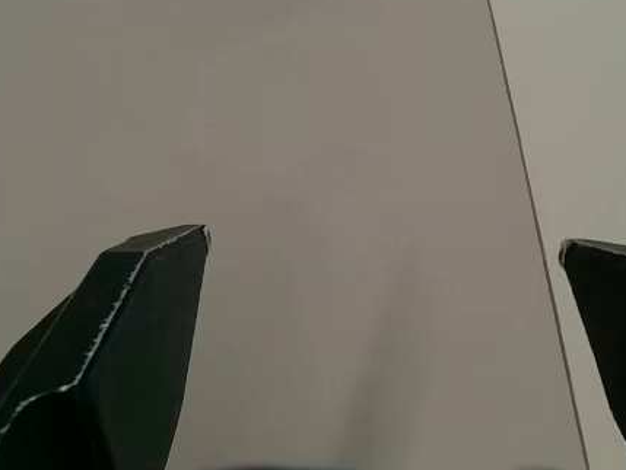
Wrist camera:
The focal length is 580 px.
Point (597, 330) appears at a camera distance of 8.7cm.
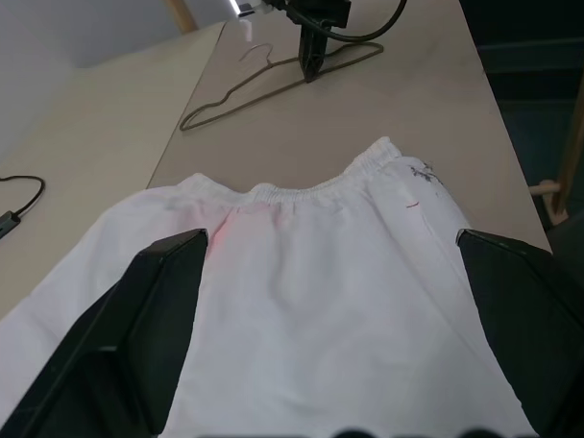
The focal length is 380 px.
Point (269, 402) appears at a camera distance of 22.4cm.
